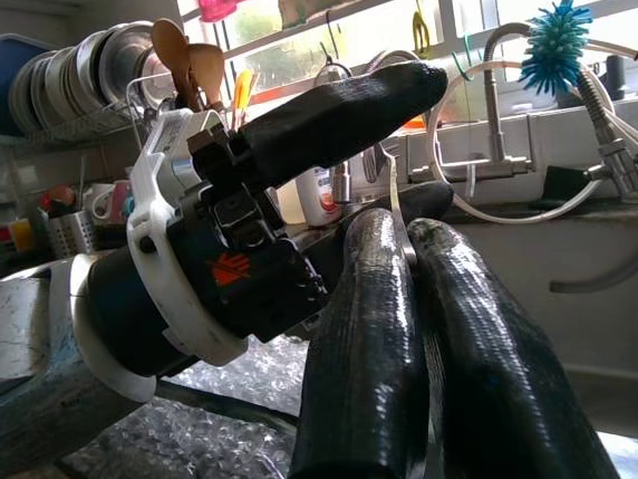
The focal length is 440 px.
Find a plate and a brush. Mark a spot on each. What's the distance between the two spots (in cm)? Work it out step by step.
Plate: at (125, 48), depth: about 83.3 cm
Brush: at (559, 31), depth: about 43.0 cm
Offset across the image: about 64.7 cm
Depth offset = 83.3 - 43.0 = 40.3 cm
Straight-line distance = sqrt(offset across the image^2 + depth offset^2) = sqrt(64.7^2 + 40.3^2) = 76.2 cm
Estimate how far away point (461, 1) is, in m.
0.685
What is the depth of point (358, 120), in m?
0.149
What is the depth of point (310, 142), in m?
0.147
